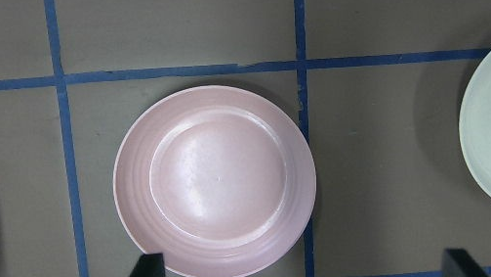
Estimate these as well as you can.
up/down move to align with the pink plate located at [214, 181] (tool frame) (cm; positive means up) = -6.4
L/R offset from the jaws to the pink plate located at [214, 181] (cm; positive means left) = 6.8
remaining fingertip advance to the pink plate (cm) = 30.9
